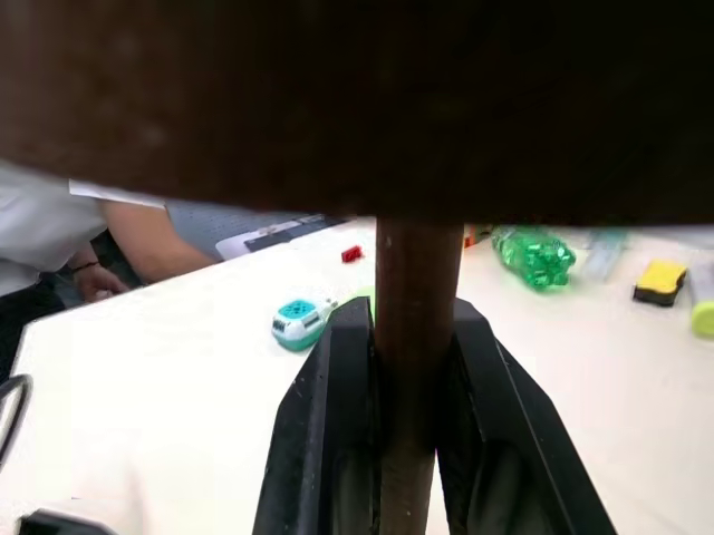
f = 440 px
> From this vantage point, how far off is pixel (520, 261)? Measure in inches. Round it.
20 inches
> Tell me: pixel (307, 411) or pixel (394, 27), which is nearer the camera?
pixel (394, 27)
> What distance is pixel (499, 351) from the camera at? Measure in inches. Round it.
3 inches
